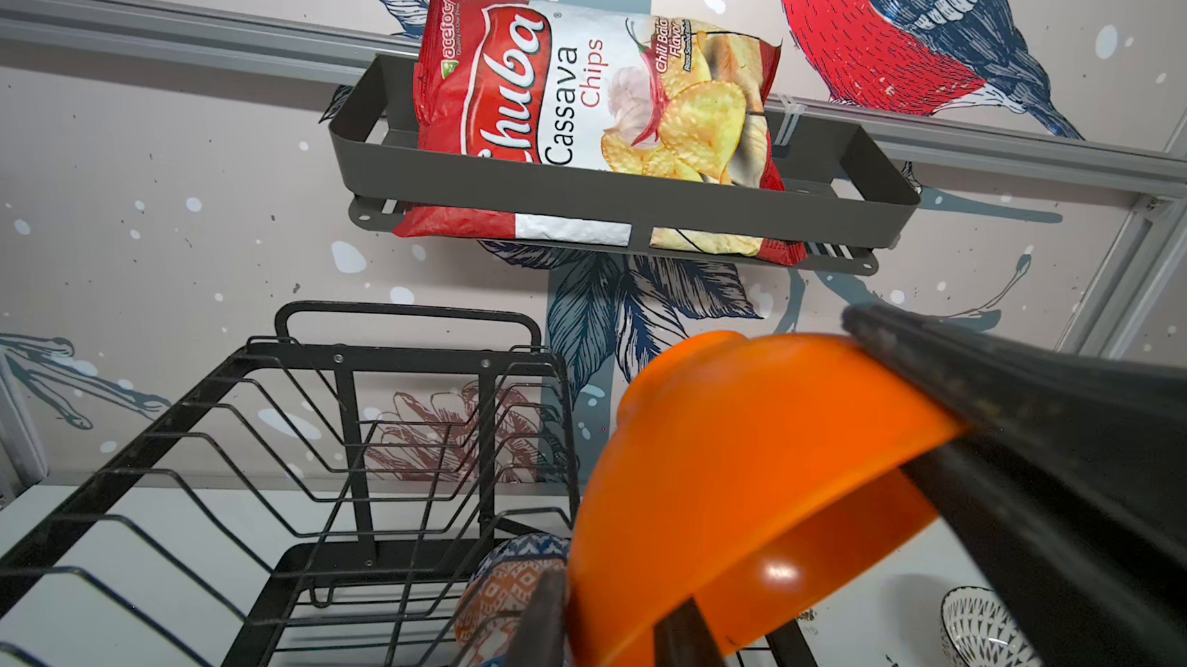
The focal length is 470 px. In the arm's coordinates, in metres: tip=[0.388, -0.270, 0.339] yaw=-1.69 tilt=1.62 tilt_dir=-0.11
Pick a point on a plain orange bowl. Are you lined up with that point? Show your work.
Plain orange bowl: at (738, 475)
Where the gripper would land if lowered straight down: (604, 590)
Offset right in the image ≈ 0.017 m
Offset up in the image ≈ -0.005 m (as if seen from straight overhead; perspective puts the point's pixel above the landing spot)
Image right, in the arm's axes = (cos(yaw), sin(yaw)) = (cos(-1.69), sin(-1.69)) = (-0.119, -0.993)
Image up, in the arm's axes = (-sin(yaw), cos(yaw)) = (0.993, -0.119)
Move = offset right × image right + offset up × image up = 0.017 × (-0.119, -0.993) + (-0.005) × (0.993, -0.119) = (-0.007, -0.016) m
Goal = tip + move = (0.388, -0.270) + (-0.007, -0.016) = (0.381, -0.286) m
Length of the move = √((-0.007)² + (-0.016)²) = 0.017 m
Lined up (within 0.02 m)? 0.017 < 0.02, so yes
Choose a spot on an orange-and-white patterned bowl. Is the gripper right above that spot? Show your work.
Orange-and-white patterned bowl: at (500, 598)
Where the gripper would land if lowered straight down: (604, 590)
Offset right in the image ≈ -0.042 m
Offset up in the image ≈ 0.164 m
Image right, in the arm's axes = (cos(yaw), sin(yaw)) = (cos(-1.69), sin(-1.69)) = (-0.119, -0.993)
Image up, in the arm's axes = (-sin(yaw), cos(yaw)) = (0.993, -0.119)
Move = offset right × image right + offset up × image up = -0.042 × (-0.119, -0.993) + 0.164 × (0.993, -0.119) = (0.168, 0.022) m
Goal = tip + move = (0.388, -0.270) + (0.168, 0.022) = (0.556, -0.248) m
Length of the move = √(0.168² + 0.022²) = 0.169 m
Lined up (within 0.02 m)? 0.169 ≥ 0.02, so no
